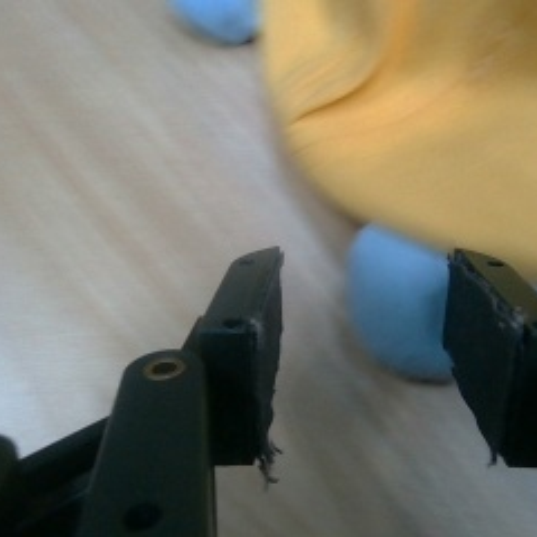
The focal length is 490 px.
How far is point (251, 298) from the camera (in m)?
0.081
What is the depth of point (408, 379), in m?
0.125
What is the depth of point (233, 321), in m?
0.075
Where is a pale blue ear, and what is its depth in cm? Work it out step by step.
Position in the image: (220, 27)
Opposite edges: (184, 22), (258, 22)
Size in the image = 258 - 184 = 74 px
True size: about 2.4 cm
Distance from the camera = focal length * true size / size in the image = 490 * 2.4 / 74 = 15.9 cm
